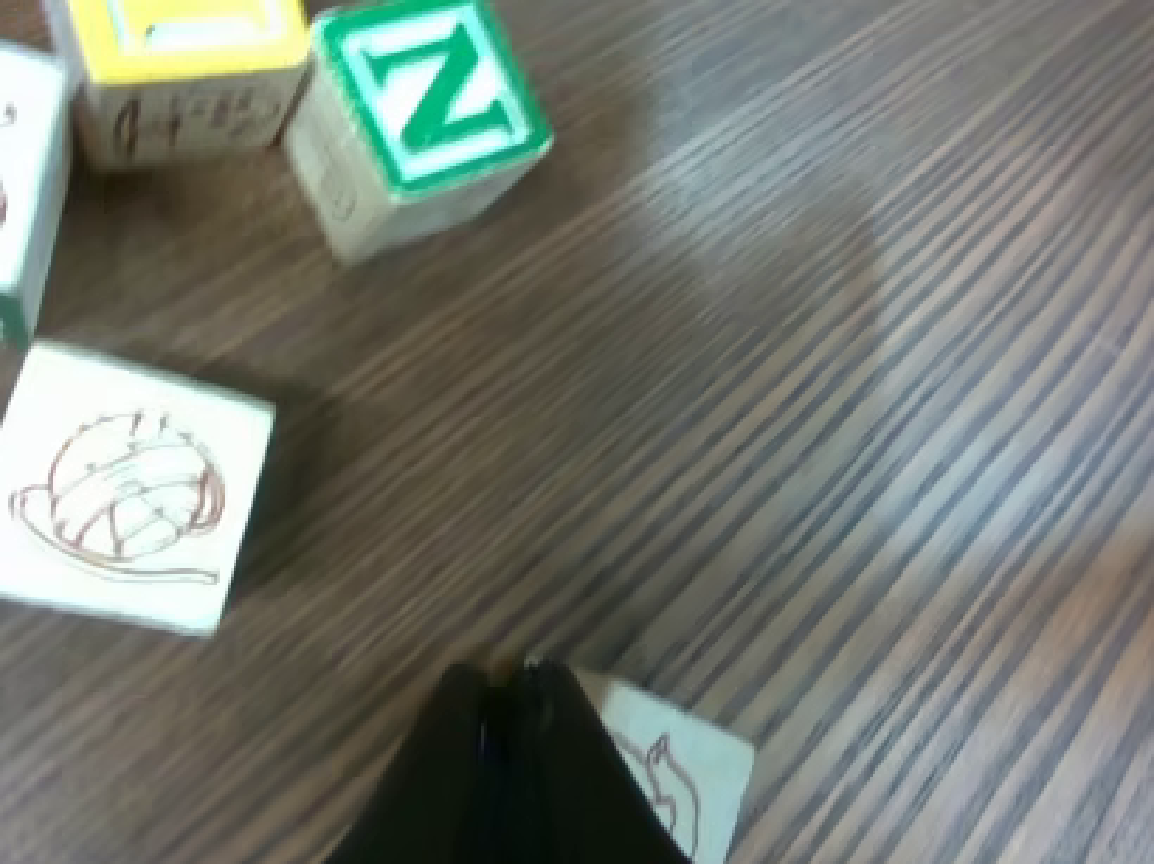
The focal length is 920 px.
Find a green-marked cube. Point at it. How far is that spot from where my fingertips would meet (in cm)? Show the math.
Where the fingertips would meet: pixel (505, 709), depth ≈ 9.5 cm
Green-marked cube: pixel (420, 128), depth ≈ 13.4 cm
Ahead = object depth - fingertip depth = 13.4 - 9.5 = 3.9 cm
Right of the fingertips ≈ -1.3 cm
Down from the fingertips ≈ -7.1 cm
Straight-line distance = √(ahead² + right² + down²) = √(3.9² + (-1.3)² + (-7.1)²) = 8.2 cm
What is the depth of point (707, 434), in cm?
18.3
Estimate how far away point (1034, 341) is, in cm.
23.0
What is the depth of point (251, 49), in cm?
12.5
